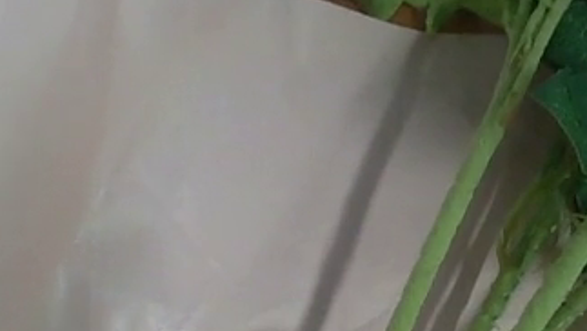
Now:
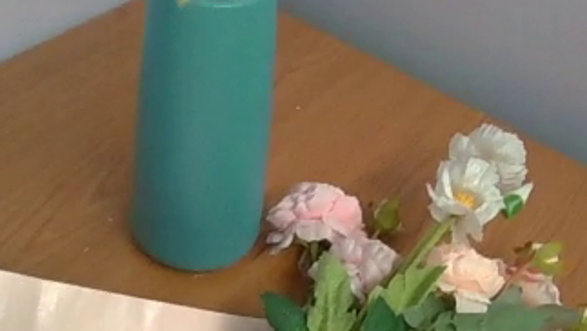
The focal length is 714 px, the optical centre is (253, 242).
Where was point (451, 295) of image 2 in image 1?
out of view
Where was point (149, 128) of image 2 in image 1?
out of view
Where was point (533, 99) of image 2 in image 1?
out of view
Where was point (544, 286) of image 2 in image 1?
out of view
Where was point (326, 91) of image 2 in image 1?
out of view
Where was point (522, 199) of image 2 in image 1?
out of view
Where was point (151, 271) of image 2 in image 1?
out of view
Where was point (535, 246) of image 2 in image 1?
out of view
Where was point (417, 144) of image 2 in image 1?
out of view
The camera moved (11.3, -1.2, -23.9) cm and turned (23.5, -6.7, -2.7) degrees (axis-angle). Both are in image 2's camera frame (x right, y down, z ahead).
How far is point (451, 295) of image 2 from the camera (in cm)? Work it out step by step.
In image 1: out of view, so can't triangulate
Estimated depth ≈ 45.2 cm
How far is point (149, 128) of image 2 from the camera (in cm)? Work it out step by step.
In image 1: out of view, so can't triangulate
Estimated depth ≈ 44.5 cm
